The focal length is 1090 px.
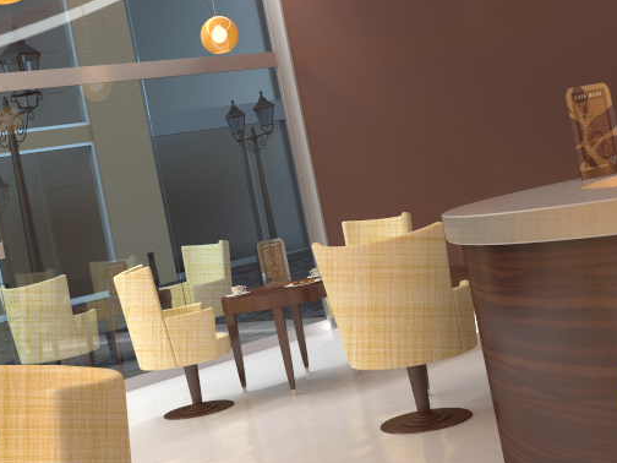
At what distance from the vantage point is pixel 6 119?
8173mm

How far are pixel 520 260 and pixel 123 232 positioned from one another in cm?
573

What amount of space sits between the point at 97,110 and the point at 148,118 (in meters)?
0.51

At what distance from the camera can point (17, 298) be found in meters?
8.09

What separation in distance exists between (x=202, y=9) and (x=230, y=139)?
1.18 metres

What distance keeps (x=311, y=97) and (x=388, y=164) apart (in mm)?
1086

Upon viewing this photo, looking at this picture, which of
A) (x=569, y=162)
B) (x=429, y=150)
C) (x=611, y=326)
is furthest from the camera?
(x=429, y=150)

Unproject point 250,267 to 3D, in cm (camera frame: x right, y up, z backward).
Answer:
(-52, -32, -964)

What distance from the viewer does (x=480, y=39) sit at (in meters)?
8.50

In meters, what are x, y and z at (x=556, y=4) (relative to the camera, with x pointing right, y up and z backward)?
(1.76, 1.62, -7.87)

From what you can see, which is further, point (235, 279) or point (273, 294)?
point (235, 279)

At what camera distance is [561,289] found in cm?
332

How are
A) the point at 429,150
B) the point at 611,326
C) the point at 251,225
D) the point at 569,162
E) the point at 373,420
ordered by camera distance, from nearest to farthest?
the point at 611,326 → the point at 373,420 → the point at 569,162 → the point at 429,150 → the point at 251,225

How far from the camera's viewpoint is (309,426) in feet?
20.0

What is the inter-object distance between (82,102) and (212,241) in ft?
5.51

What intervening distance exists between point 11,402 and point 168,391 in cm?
585

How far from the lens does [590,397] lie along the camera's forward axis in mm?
3306

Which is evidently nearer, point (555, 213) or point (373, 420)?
point (555, 213)

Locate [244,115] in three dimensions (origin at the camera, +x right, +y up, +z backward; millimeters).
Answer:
(-582, 1046, -9771)

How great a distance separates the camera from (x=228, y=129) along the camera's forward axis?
9.63 m

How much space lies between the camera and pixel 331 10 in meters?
9.67

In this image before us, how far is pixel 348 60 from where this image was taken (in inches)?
379

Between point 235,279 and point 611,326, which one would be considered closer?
point 611,326
